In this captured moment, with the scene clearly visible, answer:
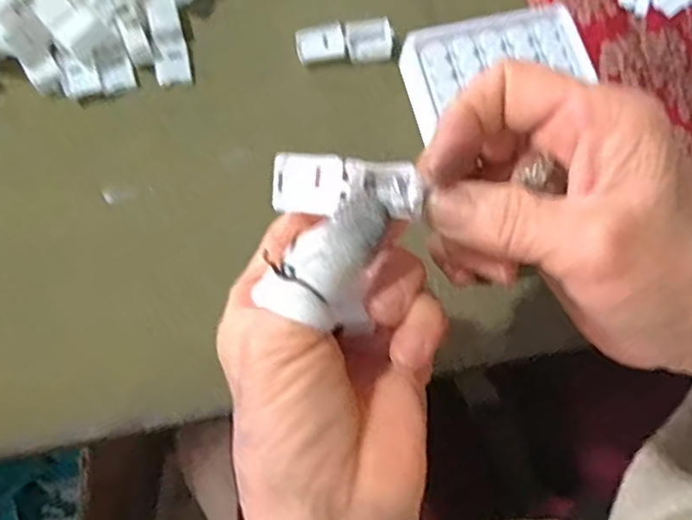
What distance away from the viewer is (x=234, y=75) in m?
0.36

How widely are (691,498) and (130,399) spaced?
0.907ft

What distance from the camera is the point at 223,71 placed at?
36.4 centimetres

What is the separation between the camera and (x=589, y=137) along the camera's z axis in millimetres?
182

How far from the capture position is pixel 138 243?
33.0cm

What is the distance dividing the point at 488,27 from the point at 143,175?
8.26 inches

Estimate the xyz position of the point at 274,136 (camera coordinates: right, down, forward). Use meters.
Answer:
(-0.041, -0.072, 0.356)

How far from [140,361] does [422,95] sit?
20.5 centimetres

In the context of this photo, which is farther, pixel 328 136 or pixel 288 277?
pixel 328 136

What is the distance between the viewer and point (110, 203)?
1.098 feet

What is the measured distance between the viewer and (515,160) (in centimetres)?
21.8

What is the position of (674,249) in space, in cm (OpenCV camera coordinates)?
(9.3, -0.3, 17.0)

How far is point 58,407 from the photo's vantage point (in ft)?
0.98

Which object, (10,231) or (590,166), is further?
(10,231)

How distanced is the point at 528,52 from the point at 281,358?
9.70 inches

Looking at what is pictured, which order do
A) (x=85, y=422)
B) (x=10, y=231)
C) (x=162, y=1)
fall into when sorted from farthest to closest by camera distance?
(x=162, y=1), (x=10, y=231), (x=85, y=422)

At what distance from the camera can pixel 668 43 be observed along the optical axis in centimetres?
35.9

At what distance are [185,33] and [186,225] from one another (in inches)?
4.78

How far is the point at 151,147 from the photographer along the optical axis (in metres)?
0.35

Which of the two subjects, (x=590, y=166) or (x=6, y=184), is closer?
(x=590, y=166)

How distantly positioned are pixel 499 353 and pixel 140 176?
216 millimetres

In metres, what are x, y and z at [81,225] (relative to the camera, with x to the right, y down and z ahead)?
(-0.141, -0.018, 0.329)

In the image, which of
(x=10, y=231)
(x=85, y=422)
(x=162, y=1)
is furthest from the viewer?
(x=162, y=1)
